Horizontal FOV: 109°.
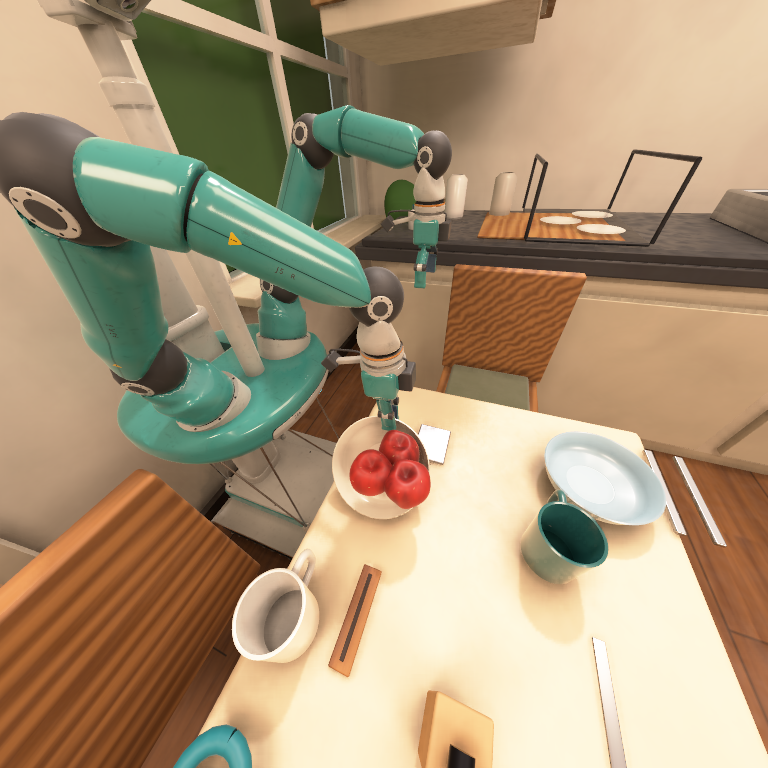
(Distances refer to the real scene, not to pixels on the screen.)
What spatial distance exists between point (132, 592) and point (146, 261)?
461 mm

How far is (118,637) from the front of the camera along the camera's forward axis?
386mm

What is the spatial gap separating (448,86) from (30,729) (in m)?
2.628

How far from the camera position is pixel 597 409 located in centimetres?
133.2

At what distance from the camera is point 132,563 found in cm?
38.4

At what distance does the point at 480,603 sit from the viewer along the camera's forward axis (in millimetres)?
389

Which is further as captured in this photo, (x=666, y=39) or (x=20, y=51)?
(x=666, y=39)

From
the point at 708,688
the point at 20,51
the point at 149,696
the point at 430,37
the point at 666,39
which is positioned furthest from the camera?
the point at 666,39

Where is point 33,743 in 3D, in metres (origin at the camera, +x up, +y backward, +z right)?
(-0.425, -0.319, -0.414)

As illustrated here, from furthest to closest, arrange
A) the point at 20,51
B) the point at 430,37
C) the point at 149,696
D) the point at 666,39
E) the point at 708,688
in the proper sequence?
the point at 666,39 > the point at 430,37 > the point at 20,51 > the point at 149,696 > the point at 708,688

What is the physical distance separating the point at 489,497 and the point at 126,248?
2.057 ft

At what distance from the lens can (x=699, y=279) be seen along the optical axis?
898mm

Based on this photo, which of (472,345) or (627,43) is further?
(627,43)

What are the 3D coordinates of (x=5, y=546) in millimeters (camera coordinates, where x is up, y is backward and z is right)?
(-368, -611, -857)

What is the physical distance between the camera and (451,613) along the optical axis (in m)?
0.382

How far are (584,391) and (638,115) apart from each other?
1.506 m

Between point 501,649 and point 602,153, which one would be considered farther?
point 602,153

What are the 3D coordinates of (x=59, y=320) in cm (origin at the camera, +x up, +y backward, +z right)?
(16.2, -68.8, -82.8)

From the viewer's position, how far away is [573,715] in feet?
1.018

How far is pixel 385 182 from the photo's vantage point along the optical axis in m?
2.007

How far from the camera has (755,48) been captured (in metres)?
1.199

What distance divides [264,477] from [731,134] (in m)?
2.810

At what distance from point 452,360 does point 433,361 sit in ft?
0.875
